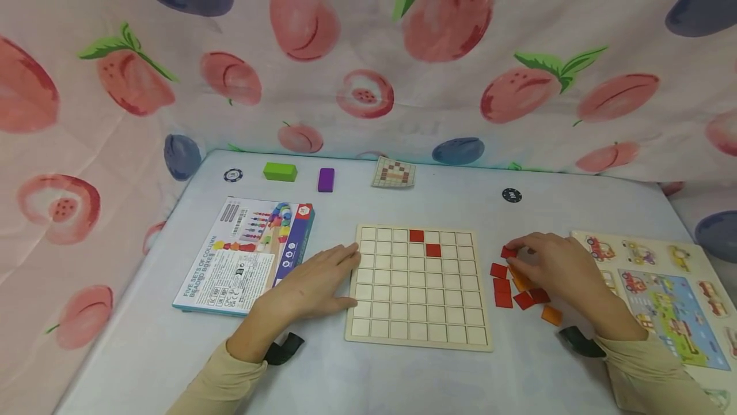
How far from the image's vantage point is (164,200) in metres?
0.517

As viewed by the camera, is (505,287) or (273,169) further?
(273,169)

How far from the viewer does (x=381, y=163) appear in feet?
2.014

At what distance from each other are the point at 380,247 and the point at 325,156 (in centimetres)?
26.4

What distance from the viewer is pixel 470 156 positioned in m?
0.579

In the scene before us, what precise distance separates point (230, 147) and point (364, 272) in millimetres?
440

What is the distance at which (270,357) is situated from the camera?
0.351 m

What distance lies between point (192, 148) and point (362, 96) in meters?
0.393

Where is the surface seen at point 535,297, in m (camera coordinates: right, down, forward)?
(0.275, 0.162, 0.452)

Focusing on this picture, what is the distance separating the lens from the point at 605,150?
0.532 m

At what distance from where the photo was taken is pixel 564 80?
1.272 feet

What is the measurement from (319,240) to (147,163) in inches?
12.92

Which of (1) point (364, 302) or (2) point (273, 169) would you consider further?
(2) point (273, 169)

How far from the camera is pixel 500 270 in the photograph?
48.1 centimetres

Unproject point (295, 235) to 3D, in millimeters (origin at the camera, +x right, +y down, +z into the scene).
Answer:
(-125, 53, 484)

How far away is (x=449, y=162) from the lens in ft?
1.997

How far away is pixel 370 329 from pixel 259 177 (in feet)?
1.343

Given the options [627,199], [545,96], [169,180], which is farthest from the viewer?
[627,199]

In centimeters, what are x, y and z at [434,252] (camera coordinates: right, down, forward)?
(12.3, 8.7, 49.9)

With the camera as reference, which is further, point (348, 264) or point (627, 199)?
point (627, 199)

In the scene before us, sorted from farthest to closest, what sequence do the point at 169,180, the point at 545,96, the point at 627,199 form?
the point at 627,199 → the point at 169,180 → the point at 545,96

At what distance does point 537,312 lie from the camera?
44.2cm

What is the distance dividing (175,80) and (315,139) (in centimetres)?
24.9
